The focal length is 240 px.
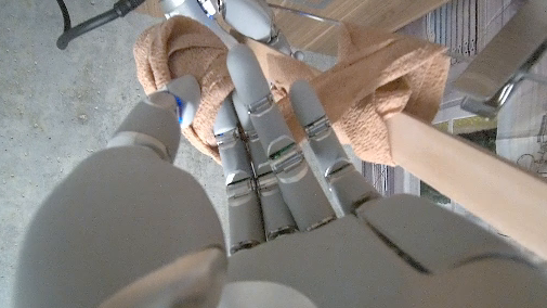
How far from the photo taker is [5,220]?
1.791 ft

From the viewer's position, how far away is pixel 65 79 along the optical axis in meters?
0.607

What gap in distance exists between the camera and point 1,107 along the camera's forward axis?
55.0 cm

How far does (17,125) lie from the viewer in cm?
56.3

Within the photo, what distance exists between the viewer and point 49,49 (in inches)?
23.41

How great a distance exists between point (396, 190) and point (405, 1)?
44.9 cm

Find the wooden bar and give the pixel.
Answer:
(495, 196)

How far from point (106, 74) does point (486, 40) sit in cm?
91.2

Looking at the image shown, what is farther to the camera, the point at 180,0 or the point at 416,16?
the point at 416,16

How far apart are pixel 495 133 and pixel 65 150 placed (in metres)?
1.016

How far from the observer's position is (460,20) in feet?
2.043

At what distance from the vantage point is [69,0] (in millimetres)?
612

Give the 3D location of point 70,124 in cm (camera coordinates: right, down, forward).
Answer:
(-54.7, -7.4, 61.0)

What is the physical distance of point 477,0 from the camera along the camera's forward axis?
596 millimetres

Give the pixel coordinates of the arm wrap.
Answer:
(392, 88)

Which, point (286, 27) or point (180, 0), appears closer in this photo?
point (180, 0)

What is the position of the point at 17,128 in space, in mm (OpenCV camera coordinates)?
(-651, -60, 562)
